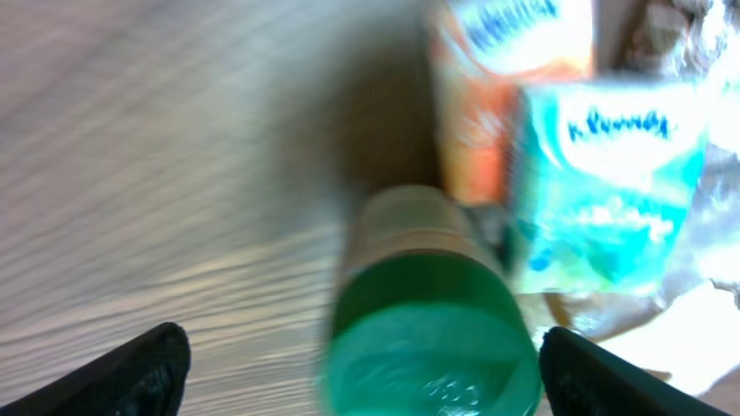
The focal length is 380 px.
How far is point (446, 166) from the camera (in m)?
0.146
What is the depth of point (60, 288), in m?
0.201
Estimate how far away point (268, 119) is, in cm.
16.0
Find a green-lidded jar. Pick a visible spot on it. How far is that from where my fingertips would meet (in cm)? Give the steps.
Where the fingertips would meet: at (365, 344), depth ≈ 9.5 cm
Green-lidded jar: at (433, 356), depth ≈ 9.9 cm
Forward = object depth - fingertip depth = 9.9 - 9.5 = 0.4 cm
Right of the fingertips ≈ 1.8 cm
Down from the fingertips ≈ 0.5 cm
Straight-line distance = sqrt(forward^2 + right^2 + down^2) = sqrt(0.4^2 + 1.8^2 + 0.5^2) = 1.9 cm
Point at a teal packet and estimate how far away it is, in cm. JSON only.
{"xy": [613, 138], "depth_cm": 11.0}
